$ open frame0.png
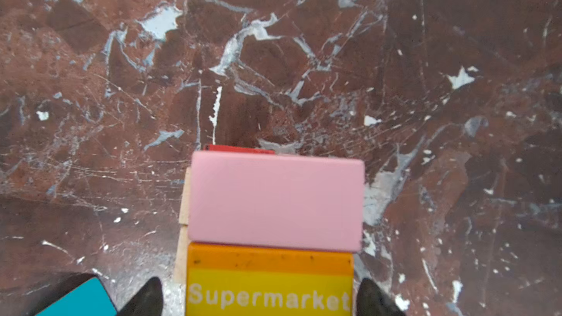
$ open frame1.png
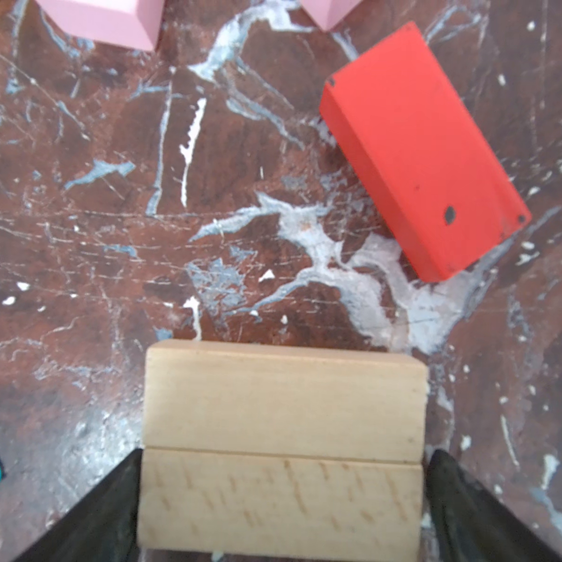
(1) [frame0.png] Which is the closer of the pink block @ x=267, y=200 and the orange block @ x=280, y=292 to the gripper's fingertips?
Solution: The orange block
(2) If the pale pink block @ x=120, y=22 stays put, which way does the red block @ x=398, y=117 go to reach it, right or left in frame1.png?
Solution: Left
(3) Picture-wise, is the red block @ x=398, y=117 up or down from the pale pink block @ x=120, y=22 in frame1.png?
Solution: Down
